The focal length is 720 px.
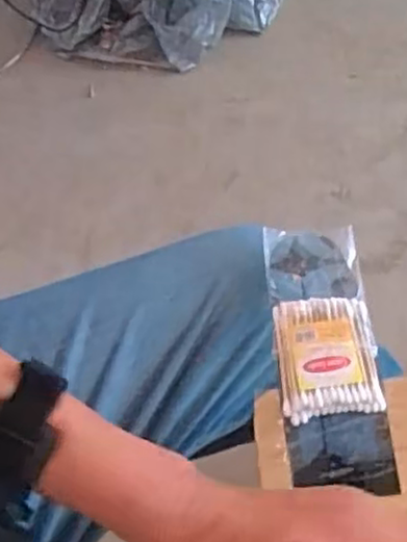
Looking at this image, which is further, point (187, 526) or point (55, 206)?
point (55, 206)

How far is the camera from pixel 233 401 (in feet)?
1.632

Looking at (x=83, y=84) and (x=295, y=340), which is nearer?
(x=295, y=340)

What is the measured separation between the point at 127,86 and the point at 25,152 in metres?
0.215

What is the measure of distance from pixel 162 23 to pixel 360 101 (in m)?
0.384

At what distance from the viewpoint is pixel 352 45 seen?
4.214ft

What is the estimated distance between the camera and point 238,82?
125.5 centimetres

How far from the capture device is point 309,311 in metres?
0.456

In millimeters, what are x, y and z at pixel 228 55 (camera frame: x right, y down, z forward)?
(45, -394, 1286)

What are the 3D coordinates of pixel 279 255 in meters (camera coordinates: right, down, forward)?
(0.051, -0.011, 0.482)

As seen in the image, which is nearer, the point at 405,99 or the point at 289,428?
the point at 289,428

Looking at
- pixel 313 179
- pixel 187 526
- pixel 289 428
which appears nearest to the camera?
pixel 187 526

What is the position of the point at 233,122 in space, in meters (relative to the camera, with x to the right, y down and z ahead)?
(0.052, -0.259, 1.232)

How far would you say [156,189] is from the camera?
3.851ft

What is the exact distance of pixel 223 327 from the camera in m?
0.480

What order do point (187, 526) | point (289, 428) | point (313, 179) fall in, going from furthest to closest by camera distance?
point (313, 179), point (289, 428), point (187, 526)

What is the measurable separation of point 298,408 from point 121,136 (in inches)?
35.12

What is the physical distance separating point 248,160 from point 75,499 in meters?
0.925

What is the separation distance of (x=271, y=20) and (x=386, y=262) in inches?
22.62

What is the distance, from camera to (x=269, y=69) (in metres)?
1.267

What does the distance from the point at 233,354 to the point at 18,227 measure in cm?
78.2

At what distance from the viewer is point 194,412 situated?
484 millimetres

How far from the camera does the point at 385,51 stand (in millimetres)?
1267
